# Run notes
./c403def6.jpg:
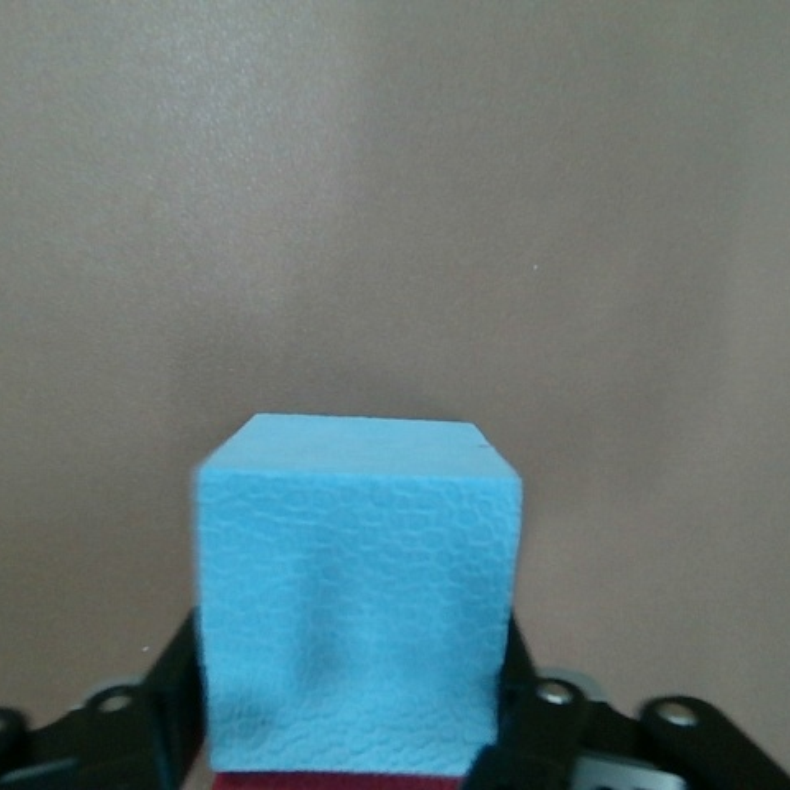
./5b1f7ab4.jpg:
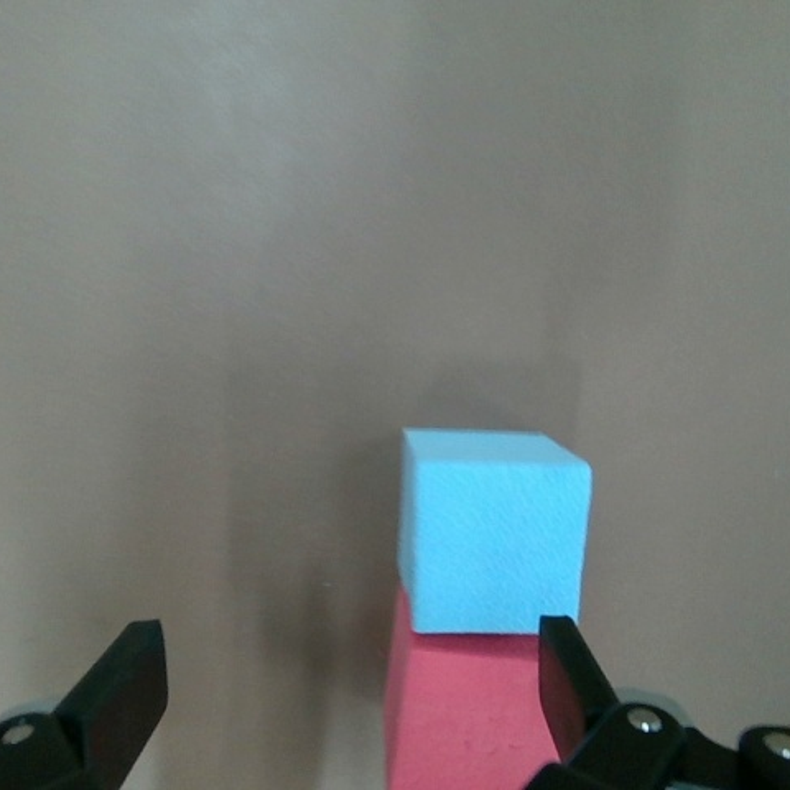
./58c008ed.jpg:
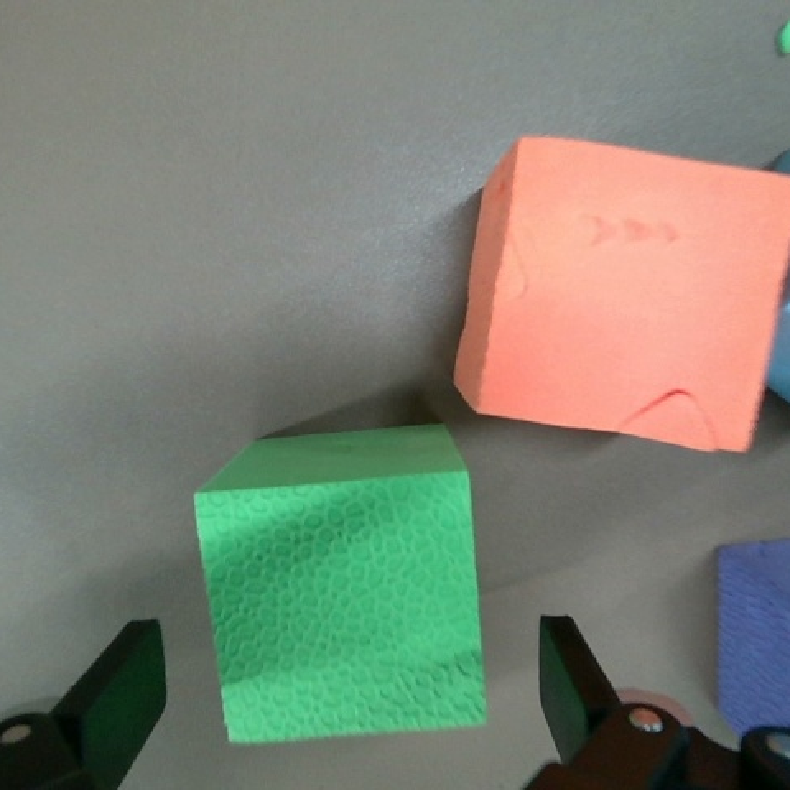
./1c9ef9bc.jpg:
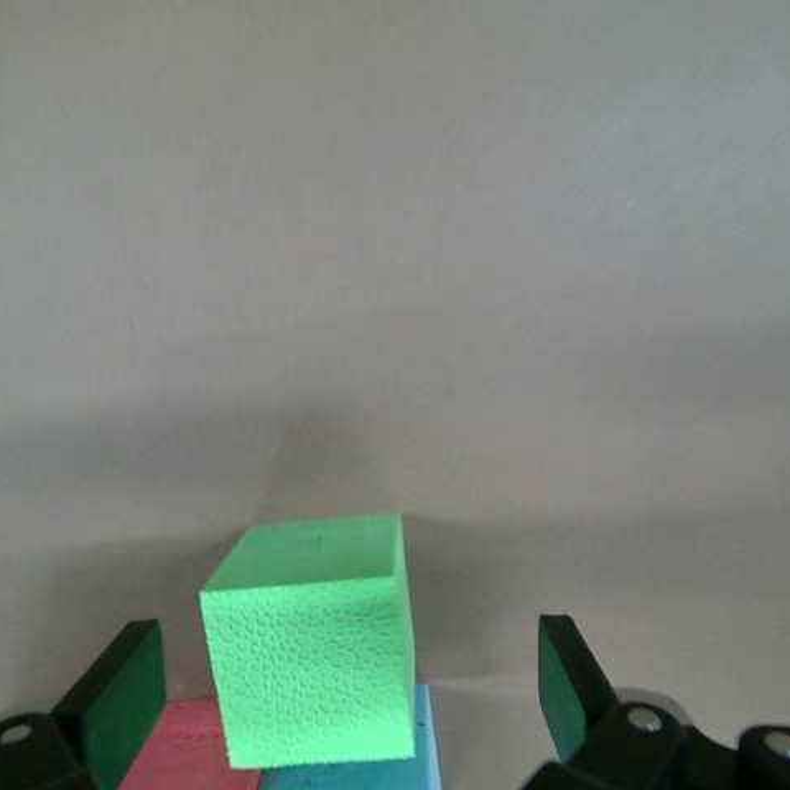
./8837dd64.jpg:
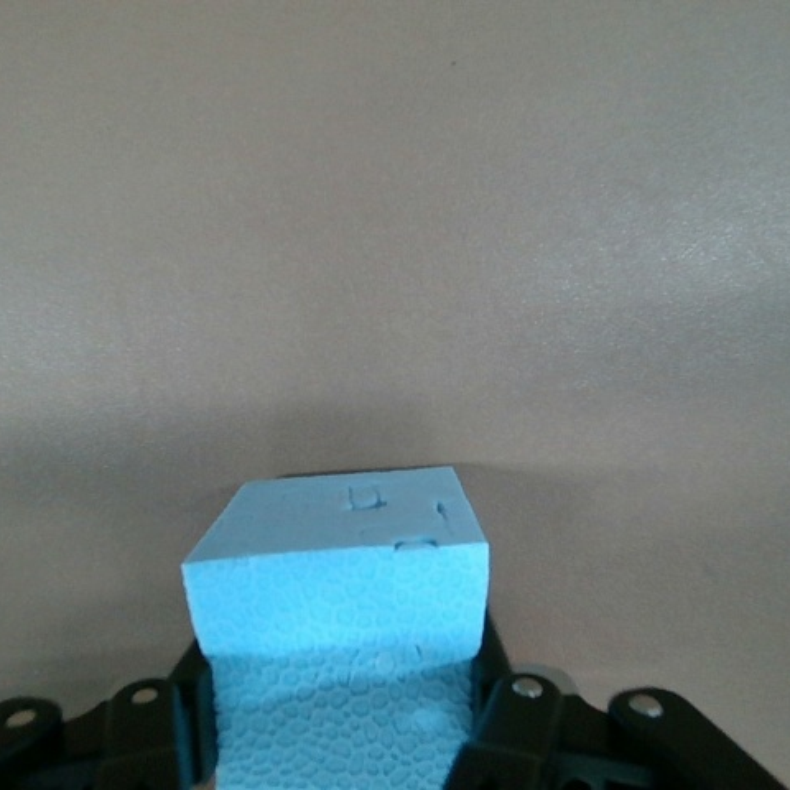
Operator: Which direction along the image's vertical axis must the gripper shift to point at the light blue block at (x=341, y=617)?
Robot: up
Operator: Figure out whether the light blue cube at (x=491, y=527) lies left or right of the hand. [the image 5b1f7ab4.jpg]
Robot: right
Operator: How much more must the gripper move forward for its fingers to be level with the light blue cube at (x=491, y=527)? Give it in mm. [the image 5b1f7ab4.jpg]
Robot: 43 mm
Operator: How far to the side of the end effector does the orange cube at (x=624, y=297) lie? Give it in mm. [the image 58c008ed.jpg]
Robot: 60 mm right
